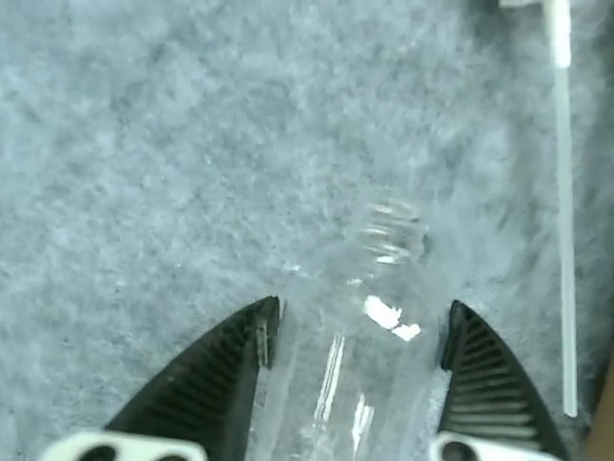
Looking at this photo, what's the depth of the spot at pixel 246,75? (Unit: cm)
Approximately 11.3cm.

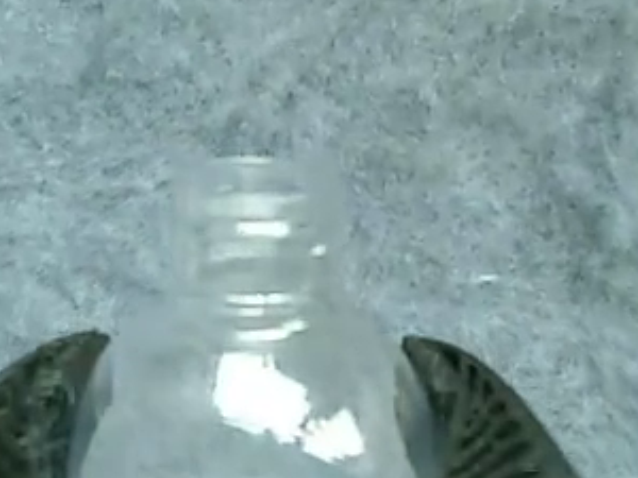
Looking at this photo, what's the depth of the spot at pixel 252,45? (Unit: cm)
Approximately 25.1cm.

